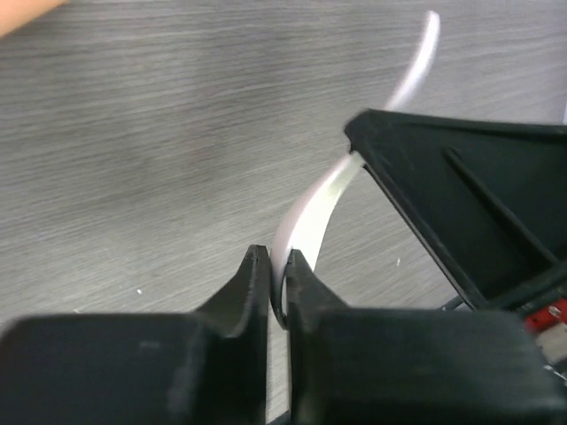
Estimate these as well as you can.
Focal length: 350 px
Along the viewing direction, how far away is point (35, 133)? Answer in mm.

168 mm.

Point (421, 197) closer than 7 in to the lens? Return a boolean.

True

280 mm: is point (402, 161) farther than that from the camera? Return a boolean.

False

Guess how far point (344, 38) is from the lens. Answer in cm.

25.3 cm.

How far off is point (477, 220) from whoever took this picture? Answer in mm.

110 mm.

